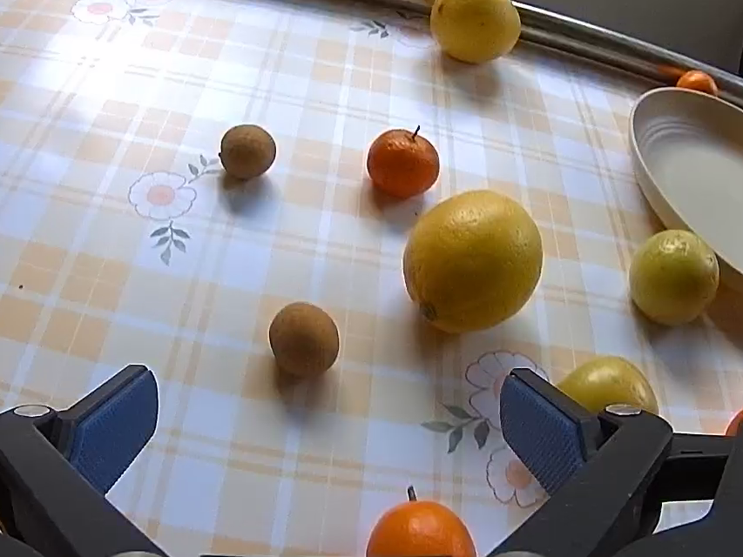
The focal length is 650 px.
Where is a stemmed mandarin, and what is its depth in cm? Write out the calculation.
Position in the image: (403, 162)
Edges: (393, 128), (412, 197)
Span in pixels = √((412 - 393)² + (197 - 128)²) = 72 px
Real span ≈ 3.5 cm
Distance from the camera = focal length × real span / span in pixels = 650 × 3.5 / 72 = 31.6 cm
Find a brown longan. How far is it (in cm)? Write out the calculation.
Position in the image: (303, 340)
Edges: (297, 302), (312, 378)
Span in pixels = √((312 - 297)² + (378 - 302)²) = 77 px
Real span ≈ 2.9 cm
Distance from the camera = focal length × real span / span in pixels = 650 × 2.9 / 77 = 24.5 cm
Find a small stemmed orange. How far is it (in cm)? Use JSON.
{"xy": [421, 532], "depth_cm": 18.3}
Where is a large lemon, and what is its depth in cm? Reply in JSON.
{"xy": [471, 262], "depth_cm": 24.3}
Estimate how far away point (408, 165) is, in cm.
30.9
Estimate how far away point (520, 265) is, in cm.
24.7
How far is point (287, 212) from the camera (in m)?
0.304
